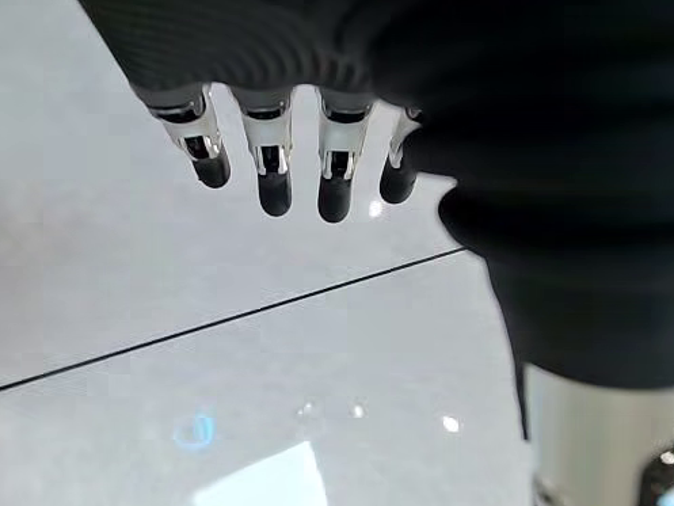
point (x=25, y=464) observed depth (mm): 425
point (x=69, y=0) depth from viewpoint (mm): 555
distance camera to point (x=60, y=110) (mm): 518
